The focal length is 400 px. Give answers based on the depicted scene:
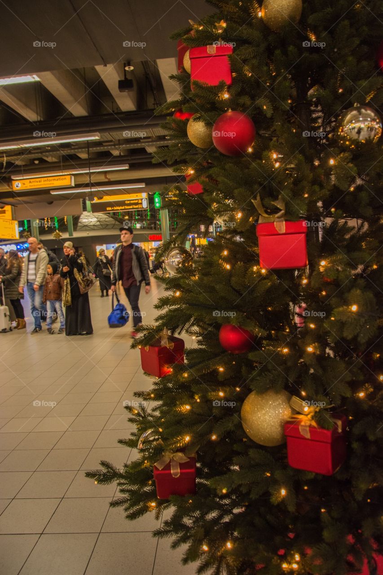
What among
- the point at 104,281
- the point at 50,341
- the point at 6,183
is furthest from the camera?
the point at 6,183

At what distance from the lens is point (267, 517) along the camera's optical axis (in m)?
1.18

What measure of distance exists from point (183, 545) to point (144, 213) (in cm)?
3317

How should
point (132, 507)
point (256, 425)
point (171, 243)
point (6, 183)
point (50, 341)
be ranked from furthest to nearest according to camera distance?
point (6, 183) > point (50, 341) > point (171, 243) > point (132, 507) > point (256, 425)

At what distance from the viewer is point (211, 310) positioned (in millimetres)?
1229

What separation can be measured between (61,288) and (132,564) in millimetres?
5949

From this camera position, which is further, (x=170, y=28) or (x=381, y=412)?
(x=170, y=28)

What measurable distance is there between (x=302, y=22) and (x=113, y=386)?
3719 mm

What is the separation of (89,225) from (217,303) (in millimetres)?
35383

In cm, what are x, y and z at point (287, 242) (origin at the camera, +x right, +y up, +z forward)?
(27, 12, 110)

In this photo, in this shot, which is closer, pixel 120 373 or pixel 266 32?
pixel 266 32

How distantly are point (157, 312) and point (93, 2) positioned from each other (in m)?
5.91

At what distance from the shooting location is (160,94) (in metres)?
8.67

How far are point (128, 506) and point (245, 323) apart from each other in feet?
2.63

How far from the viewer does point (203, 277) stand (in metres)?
1.30

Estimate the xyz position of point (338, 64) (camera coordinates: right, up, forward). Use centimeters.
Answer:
(45, 69, 122)

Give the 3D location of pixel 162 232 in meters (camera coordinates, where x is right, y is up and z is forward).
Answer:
(-1.19, 2.22, 16.17)

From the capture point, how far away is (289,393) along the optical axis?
1.19m

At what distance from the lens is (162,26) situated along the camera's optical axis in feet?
14.4

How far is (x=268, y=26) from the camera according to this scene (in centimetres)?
129

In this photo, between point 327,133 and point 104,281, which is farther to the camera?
point 104,281

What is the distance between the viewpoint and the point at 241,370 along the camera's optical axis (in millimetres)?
1313

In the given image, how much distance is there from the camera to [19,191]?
13703 mm
